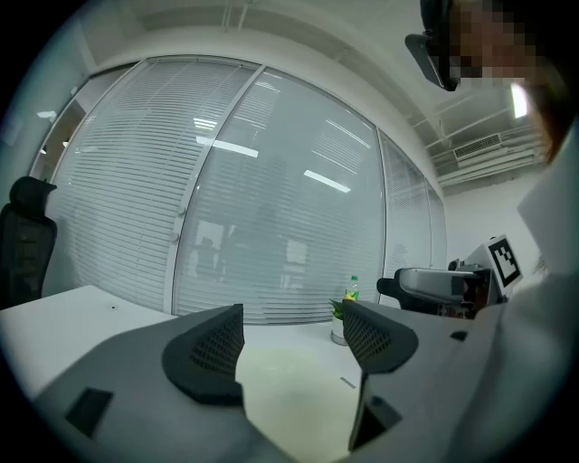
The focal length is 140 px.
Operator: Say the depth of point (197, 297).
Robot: 40.4 cm
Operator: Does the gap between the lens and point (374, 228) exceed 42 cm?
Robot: Yes
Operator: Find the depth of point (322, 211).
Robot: 63.8 cm
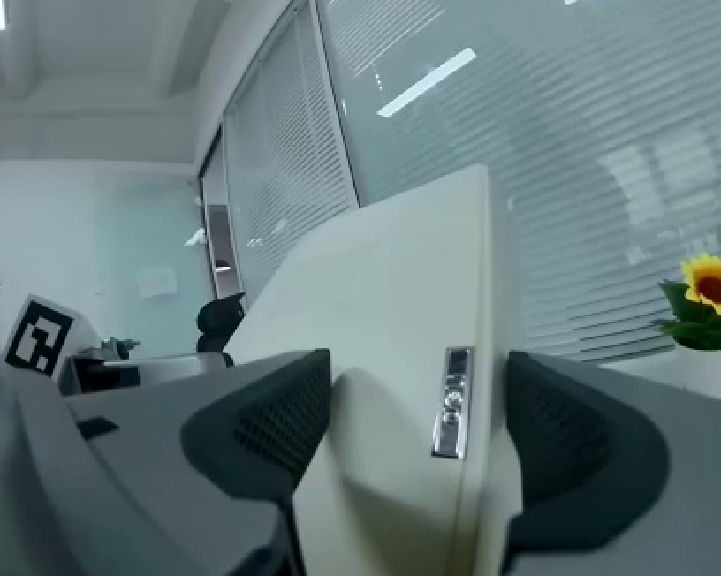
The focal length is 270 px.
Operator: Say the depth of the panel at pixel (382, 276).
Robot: 13.4 cm
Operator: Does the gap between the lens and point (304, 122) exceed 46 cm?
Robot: Yes
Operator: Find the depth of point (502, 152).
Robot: 40.5 cm
